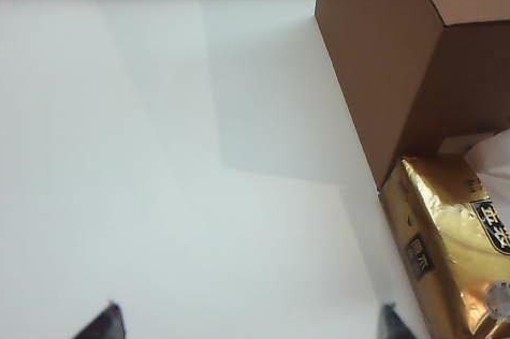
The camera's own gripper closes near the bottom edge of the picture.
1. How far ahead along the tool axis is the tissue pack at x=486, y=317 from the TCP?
13.4 cm
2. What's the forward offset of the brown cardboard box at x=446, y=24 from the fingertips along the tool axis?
20.2 cm
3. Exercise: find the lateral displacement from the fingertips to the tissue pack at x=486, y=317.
11.9 cm to the right
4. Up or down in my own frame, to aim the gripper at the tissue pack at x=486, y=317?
down
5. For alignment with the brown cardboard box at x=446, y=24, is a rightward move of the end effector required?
yes
